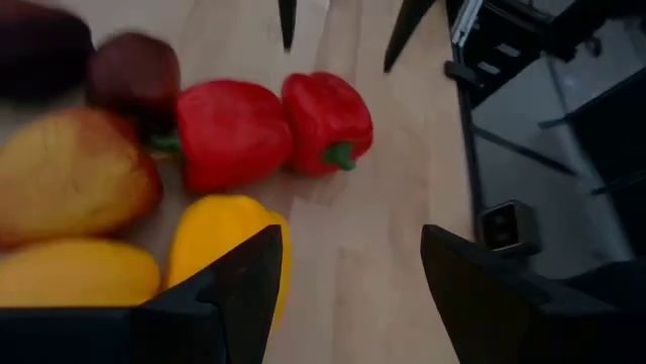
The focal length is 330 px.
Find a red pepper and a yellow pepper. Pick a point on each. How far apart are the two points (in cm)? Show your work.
Red pepper: at (324, 105), depth ≈ 24.2 cm
Yellow pepper: at (223, 218), depth ≈ 18.4 cm
Offset in the image plane ≈ 9.6 cm
Depth offset = 24.2 - 18.4 = 5.8 cm
Straight-line distance = √(offset in the image plane² + depth offset²) = √(9.6² + 5.8²) = 11.2 cm
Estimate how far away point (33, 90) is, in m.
0.220
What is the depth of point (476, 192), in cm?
36.8
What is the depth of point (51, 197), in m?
0.157
